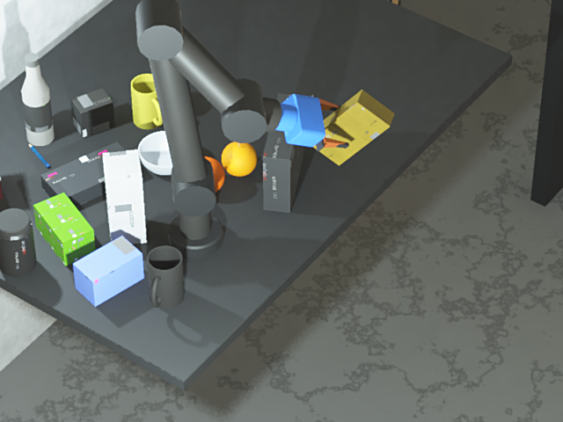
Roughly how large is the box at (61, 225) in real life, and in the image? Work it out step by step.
Actual size ≈ 14.7 cm
Edge pixels: (44, 201), (85, 256)
Apparent size = sqrt((85 - 44)^2 + (256 - 201)^2) = 69 px
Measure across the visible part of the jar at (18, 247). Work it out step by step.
Actual size ≈ 14.4 cm
Edge pixels: (18, 209), (18, 276)
Apparent size = 276 - 209 = 67 px
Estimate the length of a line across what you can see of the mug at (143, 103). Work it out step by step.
Actual size ≈ 11.9 cm
Edge pixels: (138, 76), (149, 128)
Apparent size = sqrt((149 - 138)^2 + (128 - 76)^2) = 53 px
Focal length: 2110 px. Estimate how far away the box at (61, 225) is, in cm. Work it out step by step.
Distance from the camera = focal length * actual size / apparent size = 2110 * 14.7 / 69 = 449.5 cm
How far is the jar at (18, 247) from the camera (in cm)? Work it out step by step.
Distance from the camera = focal length * actual size / apparent size = 2110 * 14.4 / 67 = 453.5 cm
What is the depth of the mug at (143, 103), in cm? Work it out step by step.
Distance from the camera = focal length * actual size / apparent size = 2110 * 11.9 / 53 = 473.8 cm
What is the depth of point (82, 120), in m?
4.647
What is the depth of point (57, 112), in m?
4.747
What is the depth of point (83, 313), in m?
4.304
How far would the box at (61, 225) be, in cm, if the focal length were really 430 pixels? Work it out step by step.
Distance from the camera = focal length * actual size / apparent size = 430 * 14.7 / 69 = 91.6 cm
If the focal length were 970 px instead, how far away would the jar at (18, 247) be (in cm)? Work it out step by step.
Distance from the camera = focal length * actual size / apparent size = 970 * 14.4 / 67 = 208.5 cm
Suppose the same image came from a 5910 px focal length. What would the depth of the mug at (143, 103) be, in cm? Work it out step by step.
Distance from the camera = focal length * actual size / apparent size = 5910 * 11.9 / 53 = 1327.0 cm
